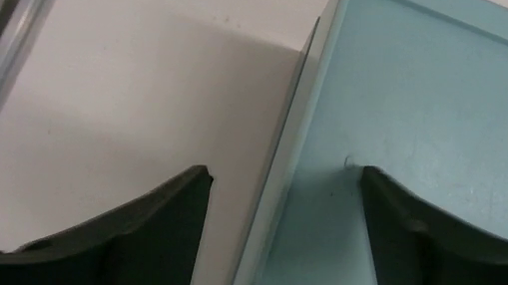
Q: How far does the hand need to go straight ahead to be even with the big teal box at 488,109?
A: That'd be 28mm.
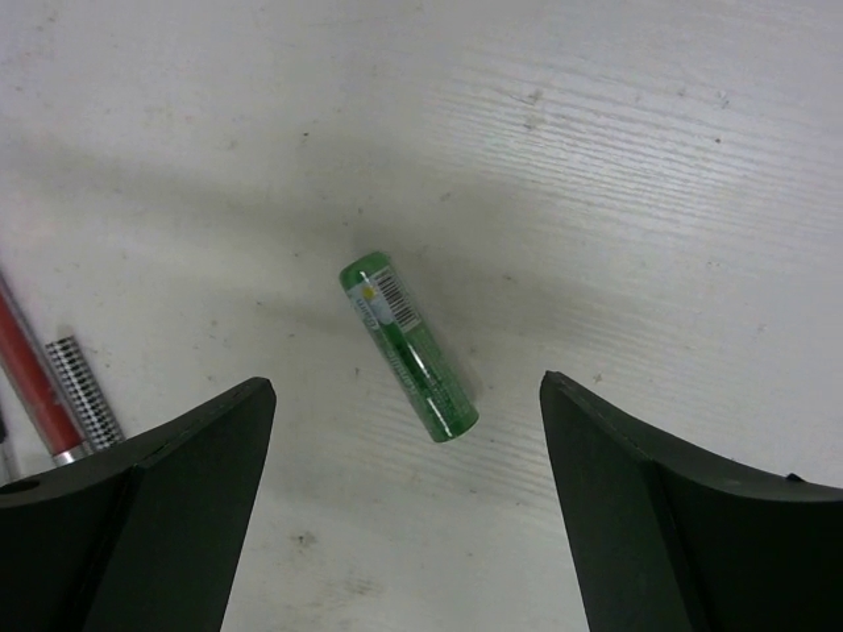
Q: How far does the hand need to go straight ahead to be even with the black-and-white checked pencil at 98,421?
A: That'd be 24mm.
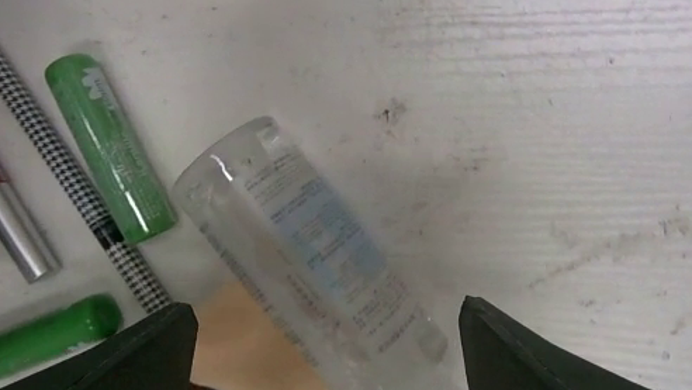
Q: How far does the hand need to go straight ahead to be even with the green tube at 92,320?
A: That'd be 30mm.
